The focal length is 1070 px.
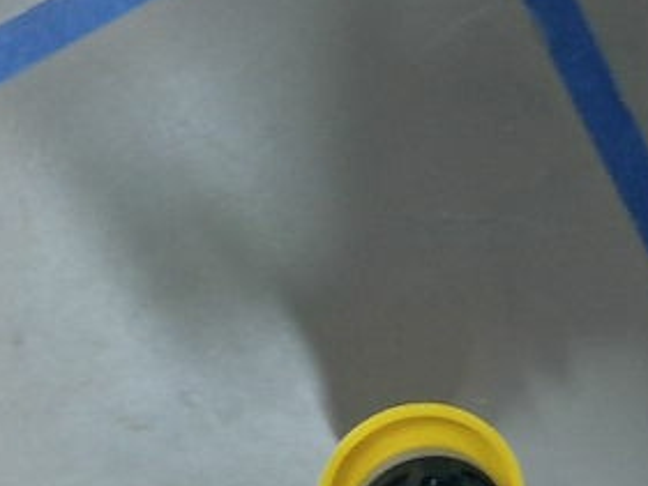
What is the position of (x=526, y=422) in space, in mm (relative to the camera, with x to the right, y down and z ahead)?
(45, 40, 234)

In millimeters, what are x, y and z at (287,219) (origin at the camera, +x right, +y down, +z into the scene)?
(-8, -5, 228)

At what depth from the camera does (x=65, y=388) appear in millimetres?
236

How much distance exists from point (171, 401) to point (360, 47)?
87 mm

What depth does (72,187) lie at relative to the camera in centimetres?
22.8

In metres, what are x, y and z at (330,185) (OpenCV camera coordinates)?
(0.002, -0.012, 0.227)

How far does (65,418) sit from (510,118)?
11.6 centimetres

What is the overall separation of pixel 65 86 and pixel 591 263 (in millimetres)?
117

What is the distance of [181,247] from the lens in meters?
0.230

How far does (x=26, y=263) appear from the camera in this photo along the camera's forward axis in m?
0.231

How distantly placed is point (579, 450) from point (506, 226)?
2.10 inches

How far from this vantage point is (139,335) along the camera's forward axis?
0.233 metres

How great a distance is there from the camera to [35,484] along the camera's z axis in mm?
239

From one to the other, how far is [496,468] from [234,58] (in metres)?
0.099

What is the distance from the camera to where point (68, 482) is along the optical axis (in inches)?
9.42

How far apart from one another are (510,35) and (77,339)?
0.113m

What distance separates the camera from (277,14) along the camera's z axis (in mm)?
221

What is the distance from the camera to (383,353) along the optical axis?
0.764 feet
